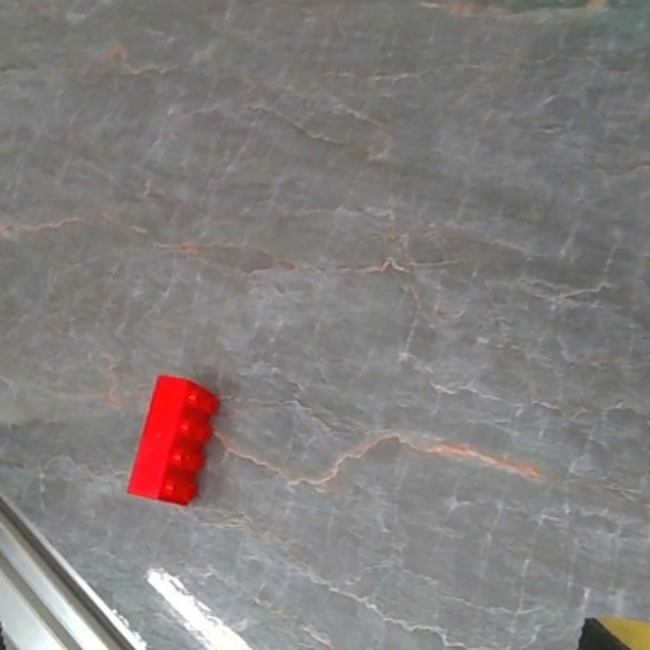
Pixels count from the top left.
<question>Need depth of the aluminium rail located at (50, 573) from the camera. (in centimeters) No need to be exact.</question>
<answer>Approx. 39 cm.</answer>
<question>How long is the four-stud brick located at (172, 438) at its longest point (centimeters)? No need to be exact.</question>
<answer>Approx. 6 cm.</answer>
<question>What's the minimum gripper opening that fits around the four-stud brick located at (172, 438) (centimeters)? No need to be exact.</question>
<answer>Approx. 4 cm.</answer>
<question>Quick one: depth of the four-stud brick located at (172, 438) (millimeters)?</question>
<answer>Approx. 352 mm.</answer>
